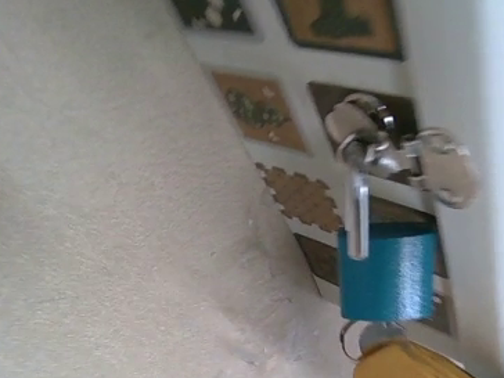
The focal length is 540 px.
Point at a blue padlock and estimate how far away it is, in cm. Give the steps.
Pixel: (388, 272)
Edge pixels: (386, 222), (392, 321)
Apparent size = √((392 - 386)² + (321 - 222)²) = 99 px
Physical size ≈ 2.6 cm
Depth = focal length · physical size / apparent size = 540 · 2.6 / 99 = 14.2 cm
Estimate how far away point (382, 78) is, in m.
0.102
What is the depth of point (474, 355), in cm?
19.0
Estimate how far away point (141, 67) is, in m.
0.132
